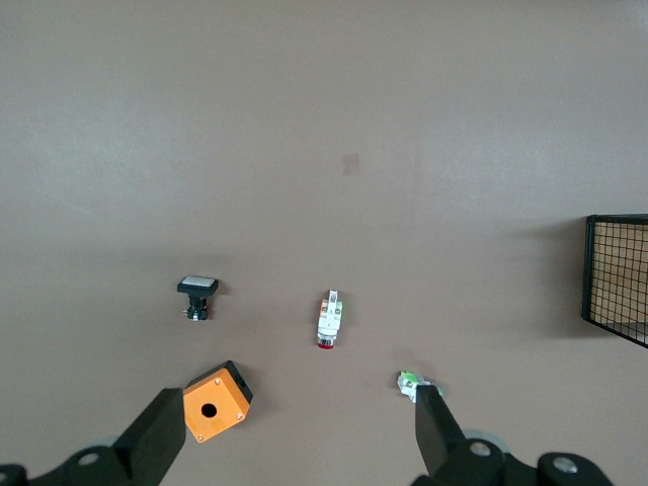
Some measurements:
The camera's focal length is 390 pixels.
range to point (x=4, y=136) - 0.559 m
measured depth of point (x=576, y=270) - 0.580 m
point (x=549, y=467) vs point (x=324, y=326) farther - point (x=324, y=326)
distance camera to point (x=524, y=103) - 0.552 m
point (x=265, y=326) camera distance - 0.592 m
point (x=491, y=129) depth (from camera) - 0.556 m
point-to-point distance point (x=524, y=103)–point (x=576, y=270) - 0.257 m
